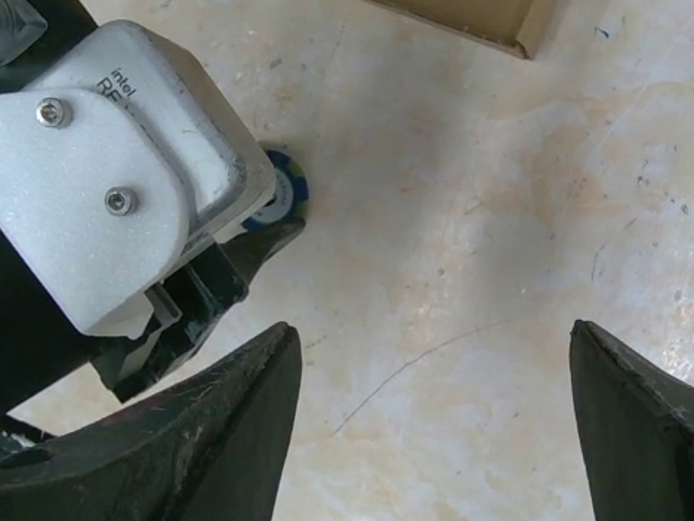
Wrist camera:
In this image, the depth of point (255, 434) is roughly 11.5 cm.
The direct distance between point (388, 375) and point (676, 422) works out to 21.9 cm.
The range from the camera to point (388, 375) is 29.7 cm.
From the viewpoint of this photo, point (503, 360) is 27.7 cm away.
